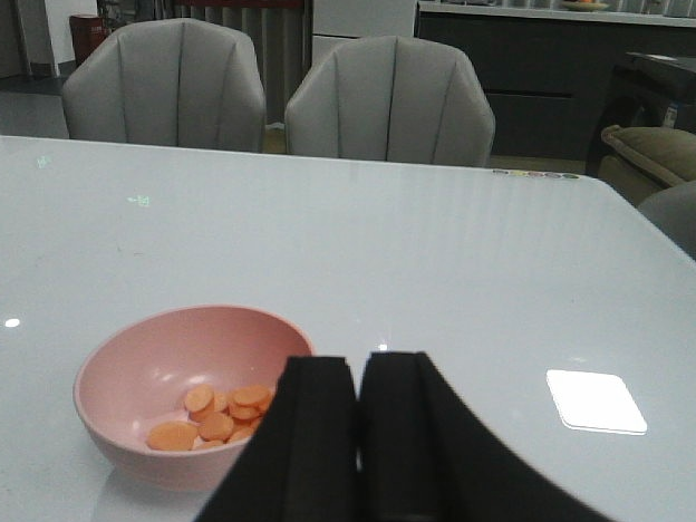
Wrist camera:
I want the depth gap: how far behind the spot at (320, 482) is the spot at (234, 139)? Answer in cm. Format: JSON
=> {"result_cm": 123.0}
How far is the spot at (356, 326) away from the spot at (234, 139)? Answer in cm. Format: JSON
=> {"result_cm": 95.1}
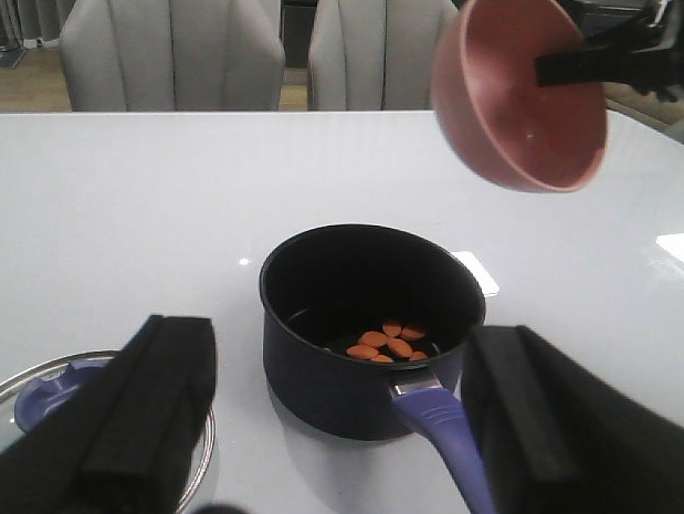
I want the depth gap: how far behind the spot at (326, 495) is the spot at (240, 91)? Answer in cm. Format: JSON
=> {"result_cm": 92.4}
How far is the spot at (240, 91) away from the spot at (602, 80)? Answer in cm. Format: JSON
=> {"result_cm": 107.5}
